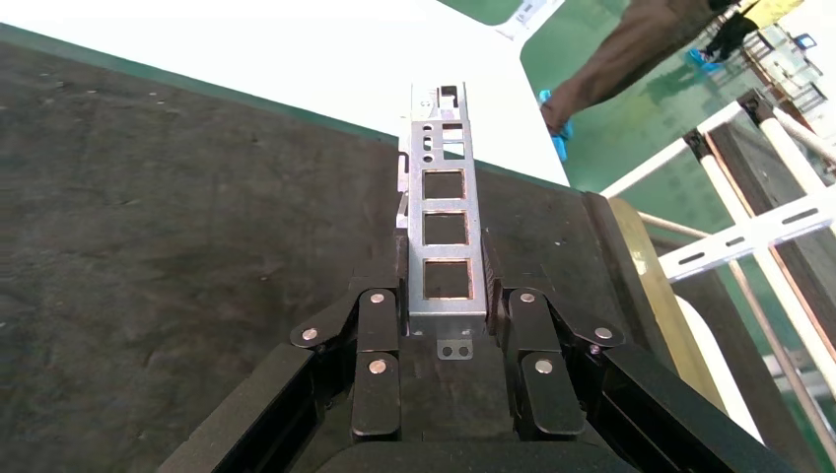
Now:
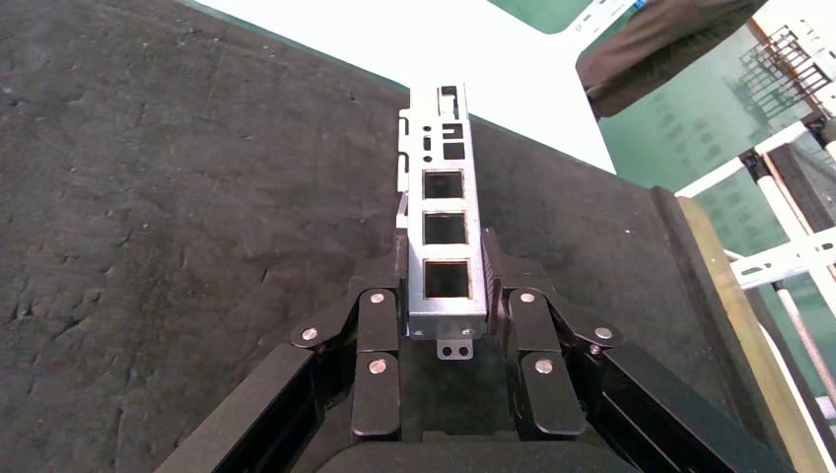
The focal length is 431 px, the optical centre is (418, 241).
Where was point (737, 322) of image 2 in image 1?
[665, 323]
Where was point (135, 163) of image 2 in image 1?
out of view
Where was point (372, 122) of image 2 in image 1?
[277, 165]
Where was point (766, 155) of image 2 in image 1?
[707, 134]
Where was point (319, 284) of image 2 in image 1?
[213, 358]
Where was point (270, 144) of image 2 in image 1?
[157, 207]
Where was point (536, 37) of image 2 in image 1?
[482, 32]
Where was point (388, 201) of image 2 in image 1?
[294, 252]
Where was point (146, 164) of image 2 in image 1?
[2, 251]
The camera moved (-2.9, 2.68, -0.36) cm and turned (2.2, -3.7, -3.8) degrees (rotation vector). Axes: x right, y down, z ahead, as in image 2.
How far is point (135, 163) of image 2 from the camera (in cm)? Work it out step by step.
Match in image 1: out of view, so can't triangulate
Depth by eye ≈ 14.4 cm
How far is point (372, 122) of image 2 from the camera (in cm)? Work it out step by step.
Match in image 1: (277, 165)
Lens distortion: small
Without the rotation = (277, 165) rotated by (-2.2, 3.7, 3.8) degrees = (313, 175)
Parallax in x = 313 − 372 = -59 px
Pixels from centre = 313 − 418 = -105 px
Depth = (focal length × move right − pixels from centre × move ahead) ÷ parallax = (431 × (-2.9) − (-105) × (-0.36)) ÷ (-59) = (-1249.9 − 37.8) ÷ (-59) = -1287.7 ÷ (-59) = 21.8 cm
